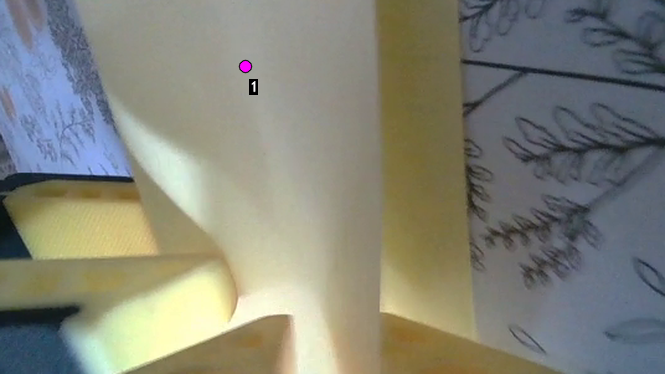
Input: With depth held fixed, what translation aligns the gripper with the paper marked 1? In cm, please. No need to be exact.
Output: left: 2, up: 5
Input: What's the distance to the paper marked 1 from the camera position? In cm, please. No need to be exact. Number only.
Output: 9
